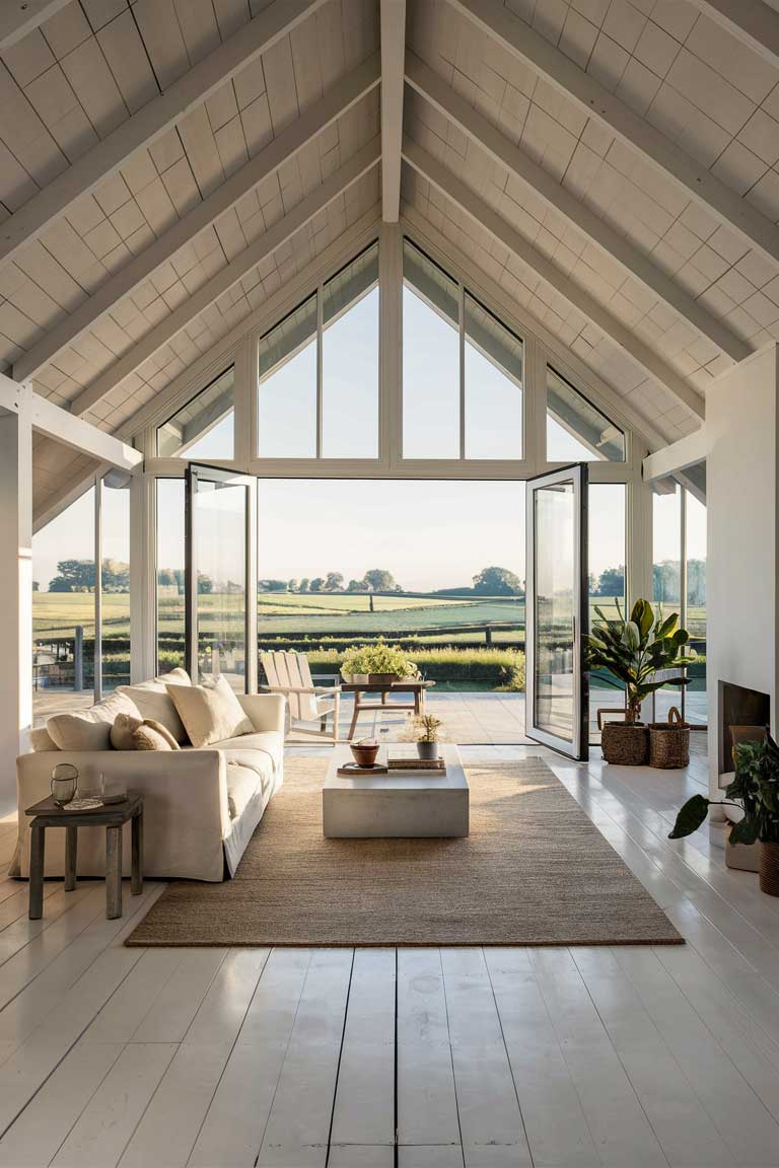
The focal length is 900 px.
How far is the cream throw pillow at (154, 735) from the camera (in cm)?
432.0
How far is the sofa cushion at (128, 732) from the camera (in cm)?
427.0
